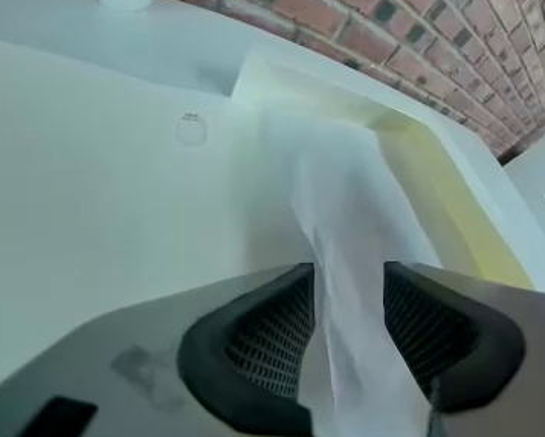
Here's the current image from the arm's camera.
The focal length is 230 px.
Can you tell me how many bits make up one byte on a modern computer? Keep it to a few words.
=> Eight bits
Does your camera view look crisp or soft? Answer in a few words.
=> Soft and somewhat blurry
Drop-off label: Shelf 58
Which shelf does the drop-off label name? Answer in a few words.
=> Shelf 58
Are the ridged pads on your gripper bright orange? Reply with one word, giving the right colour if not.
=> Black
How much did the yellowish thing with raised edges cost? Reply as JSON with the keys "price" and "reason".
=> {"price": null, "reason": "I can't tell the price from a photo"}
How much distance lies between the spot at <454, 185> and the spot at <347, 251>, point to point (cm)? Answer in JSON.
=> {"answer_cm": 12.4}
